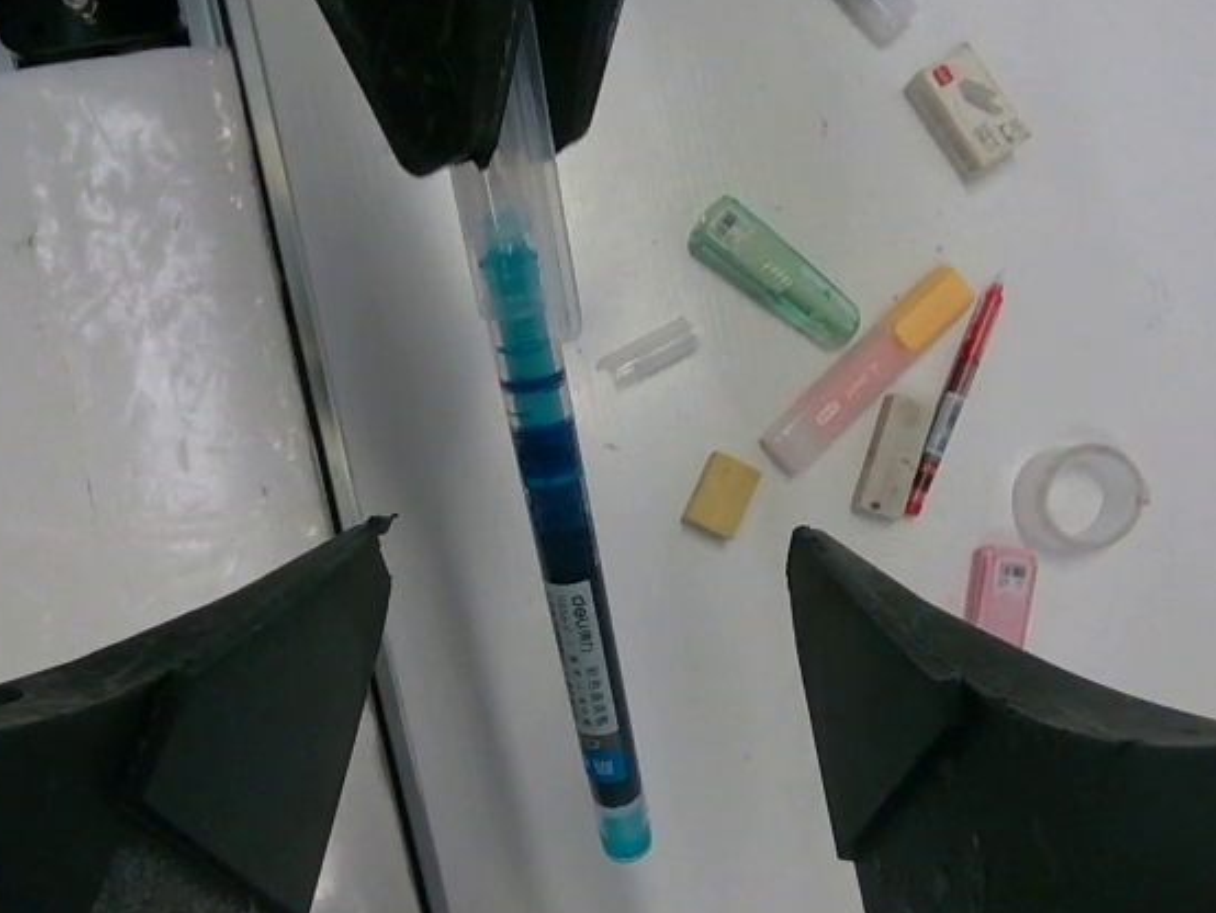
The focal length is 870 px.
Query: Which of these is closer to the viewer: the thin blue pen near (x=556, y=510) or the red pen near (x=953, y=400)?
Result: thin blue pen
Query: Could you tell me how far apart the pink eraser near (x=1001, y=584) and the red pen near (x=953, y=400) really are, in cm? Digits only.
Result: 8.4
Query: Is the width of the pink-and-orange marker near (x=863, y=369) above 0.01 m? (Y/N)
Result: Y
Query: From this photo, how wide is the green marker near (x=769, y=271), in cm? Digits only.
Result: 2.7
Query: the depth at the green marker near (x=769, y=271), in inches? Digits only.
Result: 14.7
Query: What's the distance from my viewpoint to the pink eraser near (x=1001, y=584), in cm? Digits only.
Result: 37.9
